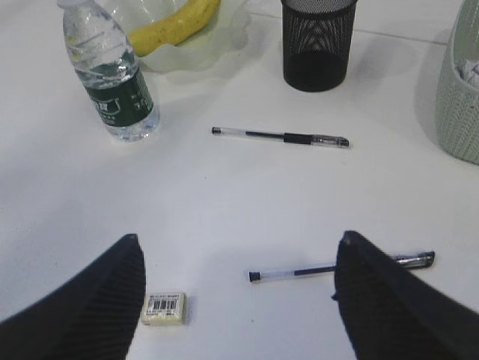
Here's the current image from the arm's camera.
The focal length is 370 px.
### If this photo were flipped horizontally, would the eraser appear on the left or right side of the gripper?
right

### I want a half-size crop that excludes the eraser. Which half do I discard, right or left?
left

